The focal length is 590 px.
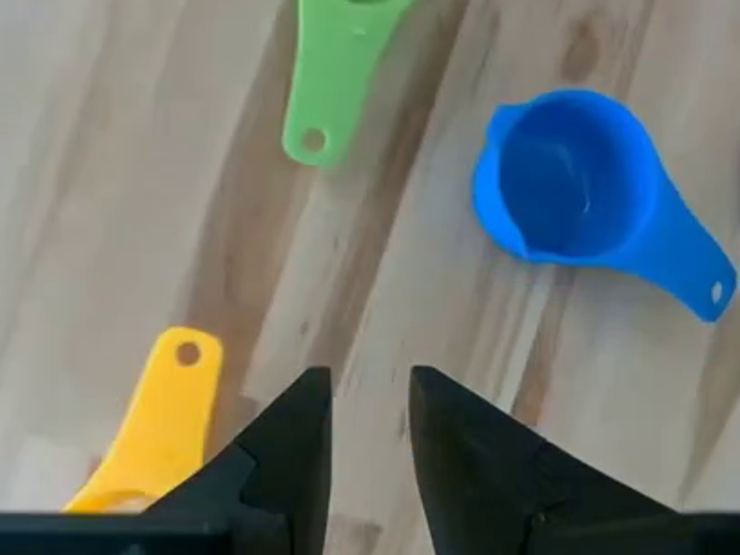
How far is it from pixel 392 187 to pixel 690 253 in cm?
13.9

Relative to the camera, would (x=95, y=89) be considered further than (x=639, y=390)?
No

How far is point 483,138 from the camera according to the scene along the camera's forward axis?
0.306 metres

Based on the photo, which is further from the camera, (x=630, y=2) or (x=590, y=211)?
(x=630, y=2)

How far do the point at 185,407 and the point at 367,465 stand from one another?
97mm

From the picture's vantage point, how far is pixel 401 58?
0.984 feet

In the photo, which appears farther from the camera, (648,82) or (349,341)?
(648,82)

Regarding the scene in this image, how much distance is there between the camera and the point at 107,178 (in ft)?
0.887

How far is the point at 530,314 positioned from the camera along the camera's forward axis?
307mm

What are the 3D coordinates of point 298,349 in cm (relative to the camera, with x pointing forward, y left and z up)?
(28.4, 3.5, -3.5)

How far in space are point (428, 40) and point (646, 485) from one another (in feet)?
0.841

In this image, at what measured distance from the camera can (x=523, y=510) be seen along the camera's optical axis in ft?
0.200

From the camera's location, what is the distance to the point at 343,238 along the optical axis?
0.291m

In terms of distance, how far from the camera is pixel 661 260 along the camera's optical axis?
0.272 meters

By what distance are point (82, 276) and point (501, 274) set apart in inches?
8.08

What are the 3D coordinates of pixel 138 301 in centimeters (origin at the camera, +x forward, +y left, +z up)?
(27.1, 11.0, -1.2)

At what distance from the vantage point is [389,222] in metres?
0.295
